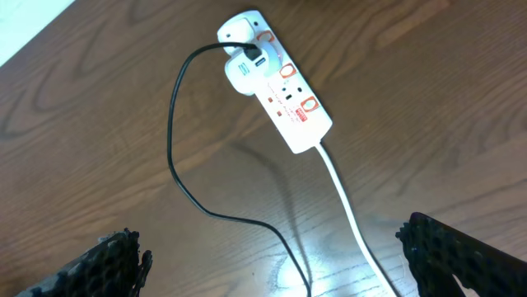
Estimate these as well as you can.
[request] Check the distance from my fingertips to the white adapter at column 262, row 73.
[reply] ~26.8 cm
